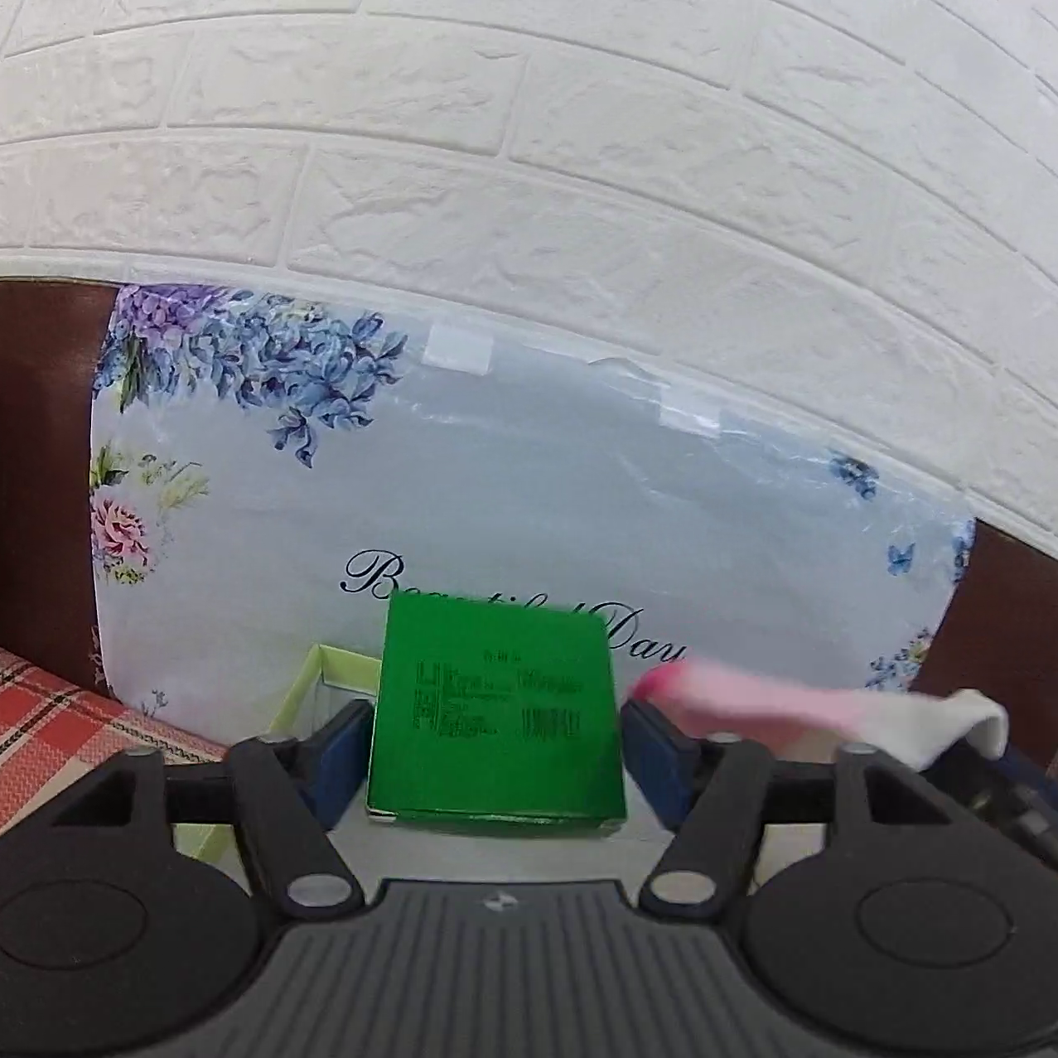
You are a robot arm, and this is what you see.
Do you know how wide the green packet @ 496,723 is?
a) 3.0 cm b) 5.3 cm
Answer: b) 5.3 cm
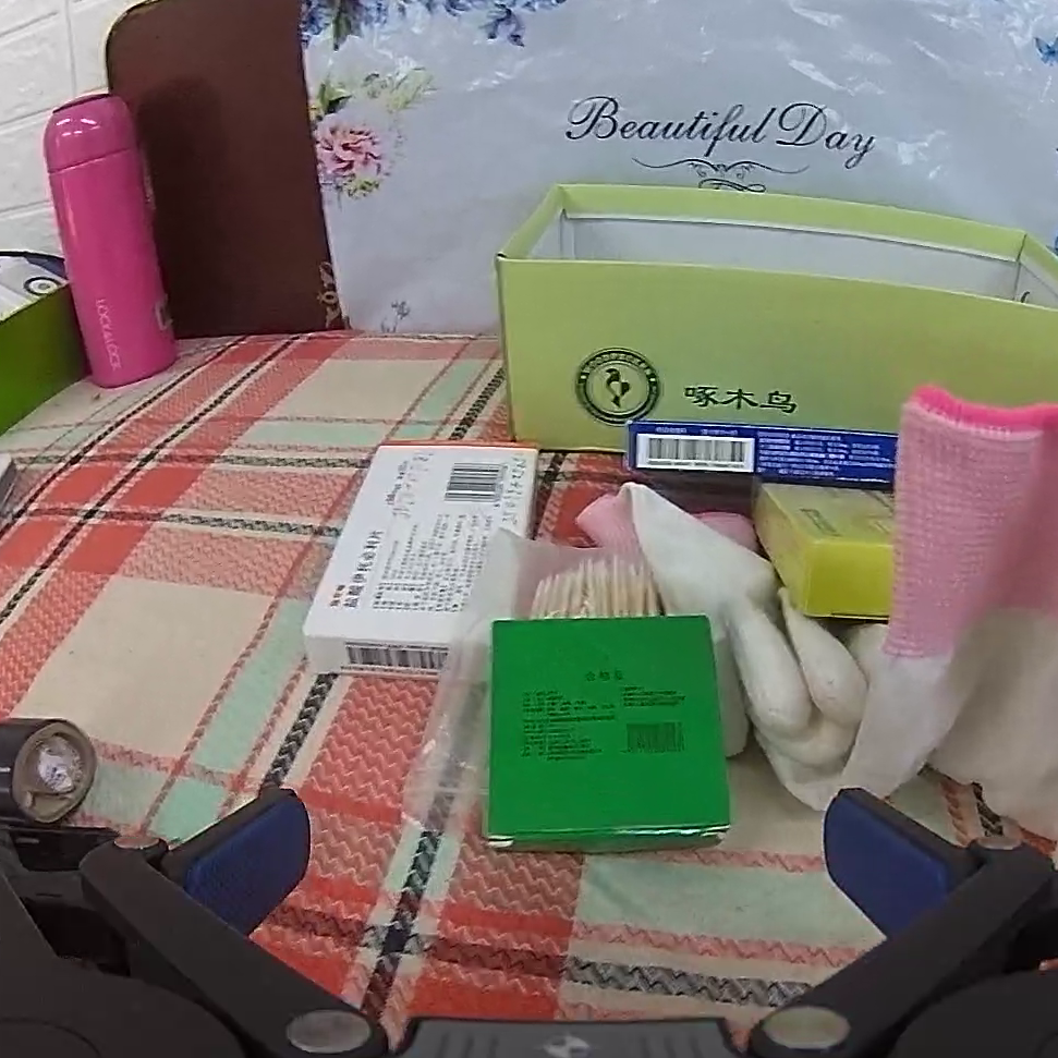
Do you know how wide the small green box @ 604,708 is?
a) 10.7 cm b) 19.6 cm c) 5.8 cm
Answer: c) 5.8 cm
